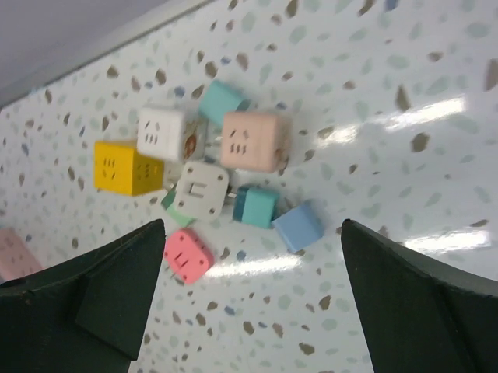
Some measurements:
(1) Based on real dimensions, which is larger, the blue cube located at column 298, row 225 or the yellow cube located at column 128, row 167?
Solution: yellow cube
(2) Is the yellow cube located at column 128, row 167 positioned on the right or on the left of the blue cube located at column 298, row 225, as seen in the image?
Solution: left
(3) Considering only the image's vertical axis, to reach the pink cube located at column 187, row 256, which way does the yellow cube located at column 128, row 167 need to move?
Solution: down
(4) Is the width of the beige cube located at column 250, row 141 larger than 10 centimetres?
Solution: No.
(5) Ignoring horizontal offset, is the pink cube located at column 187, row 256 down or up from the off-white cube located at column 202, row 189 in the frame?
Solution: down
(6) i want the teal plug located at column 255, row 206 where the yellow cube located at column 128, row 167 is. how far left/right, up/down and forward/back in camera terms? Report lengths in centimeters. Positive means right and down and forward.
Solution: [-14.4, -4.4, 1.0]
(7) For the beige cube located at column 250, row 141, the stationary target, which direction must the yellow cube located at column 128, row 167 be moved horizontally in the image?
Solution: right
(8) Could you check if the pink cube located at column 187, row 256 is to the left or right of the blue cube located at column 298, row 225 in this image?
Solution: left
